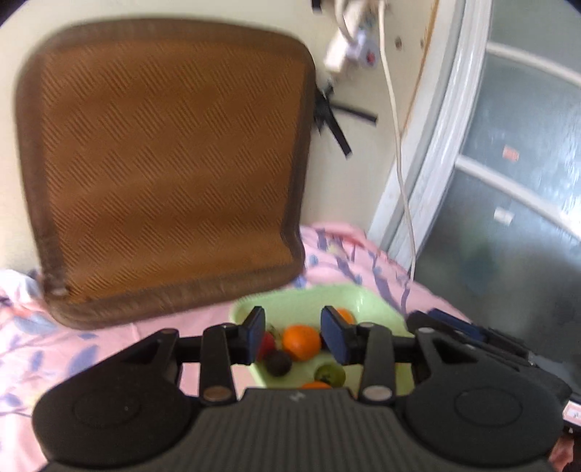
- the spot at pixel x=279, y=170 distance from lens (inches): 14.2
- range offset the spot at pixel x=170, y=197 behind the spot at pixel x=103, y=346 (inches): 3.6
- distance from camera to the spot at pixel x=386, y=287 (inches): 16.2
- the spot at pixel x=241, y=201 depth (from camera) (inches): 13.8
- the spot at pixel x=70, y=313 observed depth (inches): 8.2
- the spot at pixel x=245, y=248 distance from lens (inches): 15.1
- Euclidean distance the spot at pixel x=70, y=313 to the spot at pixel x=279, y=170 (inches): 12.5
